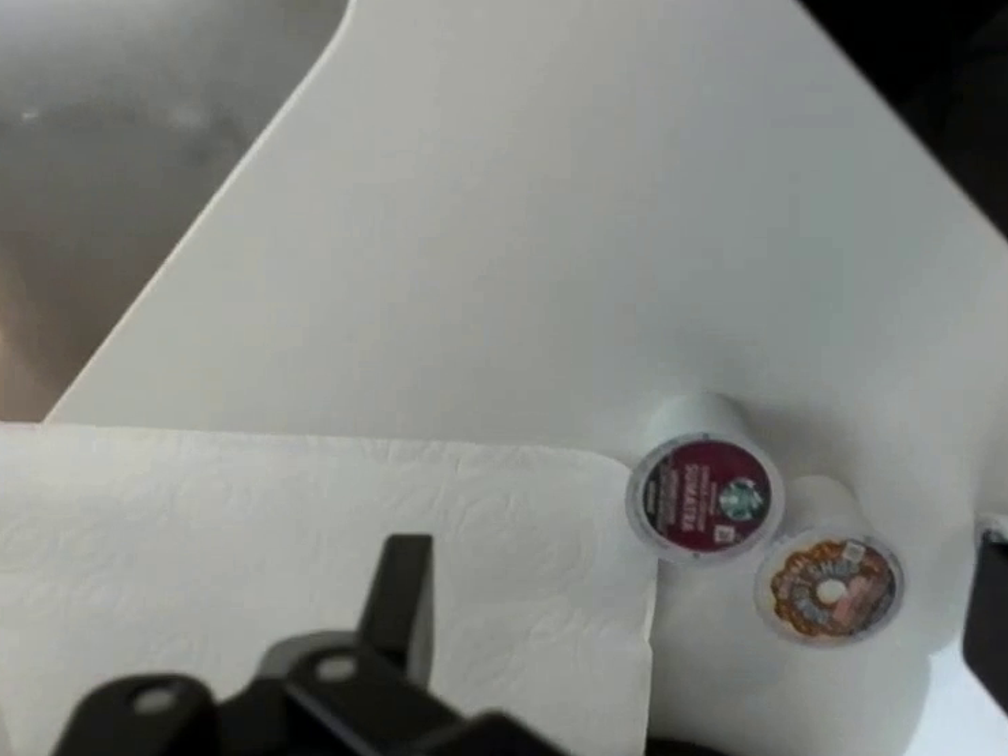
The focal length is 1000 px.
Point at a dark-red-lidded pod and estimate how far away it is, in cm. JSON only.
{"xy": [706, 497], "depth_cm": 31.4}
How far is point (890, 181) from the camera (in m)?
0.308
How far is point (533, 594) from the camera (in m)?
0.388
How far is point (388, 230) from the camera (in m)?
0.330
